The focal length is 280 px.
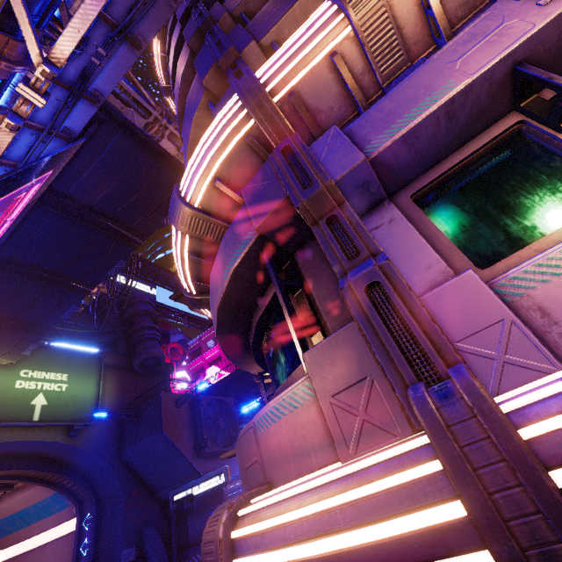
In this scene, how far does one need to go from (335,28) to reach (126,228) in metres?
11.5

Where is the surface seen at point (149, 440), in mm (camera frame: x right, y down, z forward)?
(-9234, 11211, 19766)

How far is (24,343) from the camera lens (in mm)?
16000

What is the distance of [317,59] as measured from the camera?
355 centimetres

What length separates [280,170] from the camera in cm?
304

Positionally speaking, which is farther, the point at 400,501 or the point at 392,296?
the point at 392,296

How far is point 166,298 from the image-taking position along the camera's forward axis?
2188 inches

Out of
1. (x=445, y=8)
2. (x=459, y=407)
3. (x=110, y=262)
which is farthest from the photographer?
(x=110, y=262)

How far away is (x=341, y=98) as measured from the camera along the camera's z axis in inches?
151

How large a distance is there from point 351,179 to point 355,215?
661 millimetres

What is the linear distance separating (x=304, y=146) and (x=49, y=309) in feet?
56.5

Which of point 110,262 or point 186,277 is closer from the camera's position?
point 186,277

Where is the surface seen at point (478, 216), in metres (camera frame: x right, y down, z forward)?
(1.96, -0.64, 2.79)

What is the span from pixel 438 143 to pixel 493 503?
3.02 m

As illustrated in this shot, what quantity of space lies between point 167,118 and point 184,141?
13.1m

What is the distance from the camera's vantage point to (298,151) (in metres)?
2.96

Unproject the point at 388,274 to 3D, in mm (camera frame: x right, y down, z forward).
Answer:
(735, -45, 1921)

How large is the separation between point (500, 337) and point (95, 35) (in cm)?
1071

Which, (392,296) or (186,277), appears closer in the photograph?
(392,296)

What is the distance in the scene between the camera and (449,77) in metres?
2.73

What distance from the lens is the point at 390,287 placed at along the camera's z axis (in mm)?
1861

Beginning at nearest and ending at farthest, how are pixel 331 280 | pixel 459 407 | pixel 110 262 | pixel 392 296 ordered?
pixel 459 407, pixel 392 296, pixel 331 280, pixel 110 262

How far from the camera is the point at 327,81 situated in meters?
3.71
